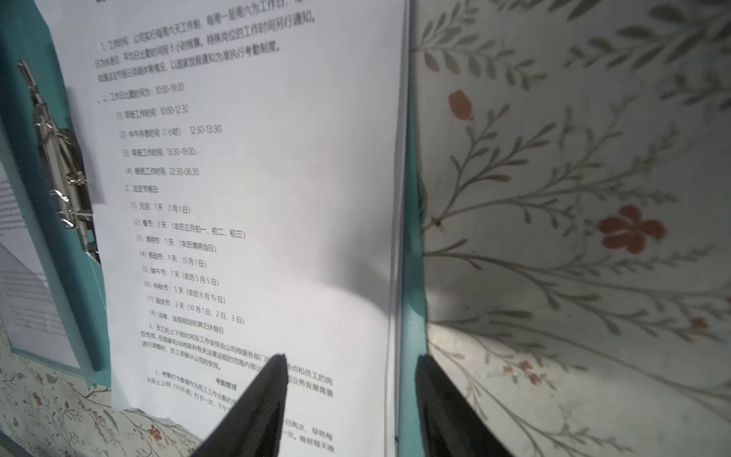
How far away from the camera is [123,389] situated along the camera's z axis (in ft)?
0.67

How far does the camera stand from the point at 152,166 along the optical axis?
0.15 metres

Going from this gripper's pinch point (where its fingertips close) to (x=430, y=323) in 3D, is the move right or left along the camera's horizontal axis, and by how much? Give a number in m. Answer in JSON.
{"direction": "right", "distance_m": 0.034}

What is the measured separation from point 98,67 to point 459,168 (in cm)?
20.1

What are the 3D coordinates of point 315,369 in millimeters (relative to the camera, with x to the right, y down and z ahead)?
(-20, 73, 135)

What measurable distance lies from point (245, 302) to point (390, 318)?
0.266ft

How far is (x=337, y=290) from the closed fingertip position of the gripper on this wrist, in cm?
3.4

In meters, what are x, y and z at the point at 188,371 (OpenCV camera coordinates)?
(-0.111, 0.094, 0.173)

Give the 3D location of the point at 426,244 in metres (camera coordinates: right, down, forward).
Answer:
(0.029, 0.008, 0.104)

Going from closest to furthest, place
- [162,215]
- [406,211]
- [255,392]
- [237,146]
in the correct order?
[255,392] < [406,211] < [237,146] < [162,215]

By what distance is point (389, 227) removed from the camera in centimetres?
10.6

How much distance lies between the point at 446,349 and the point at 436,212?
5.6 cm

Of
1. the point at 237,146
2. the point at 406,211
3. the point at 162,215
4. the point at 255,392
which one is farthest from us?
the point at 162,215

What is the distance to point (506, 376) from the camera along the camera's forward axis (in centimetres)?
10.3

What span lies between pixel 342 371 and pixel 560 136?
0.422 ft

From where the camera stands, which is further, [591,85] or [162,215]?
[162,215]

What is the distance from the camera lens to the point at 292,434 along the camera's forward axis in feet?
0.49

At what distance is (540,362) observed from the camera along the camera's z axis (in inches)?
3.82

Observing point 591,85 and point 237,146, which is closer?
point 591,85

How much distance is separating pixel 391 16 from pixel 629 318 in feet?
0.41

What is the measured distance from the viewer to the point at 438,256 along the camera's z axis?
0.10 metres

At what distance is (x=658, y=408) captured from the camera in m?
0.09

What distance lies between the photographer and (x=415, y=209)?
10.1cm

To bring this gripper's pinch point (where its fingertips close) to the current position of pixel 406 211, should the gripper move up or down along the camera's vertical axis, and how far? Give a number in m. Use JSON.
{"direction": "up", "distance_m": 0.054}

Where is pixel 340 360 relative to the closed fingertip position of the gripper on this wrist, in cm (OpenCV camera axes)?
(-0.5, 1.4, 3.4)

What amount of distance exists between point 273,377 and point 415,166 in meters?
0.08

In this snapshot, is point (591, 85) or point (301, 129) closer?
point (591, 85)
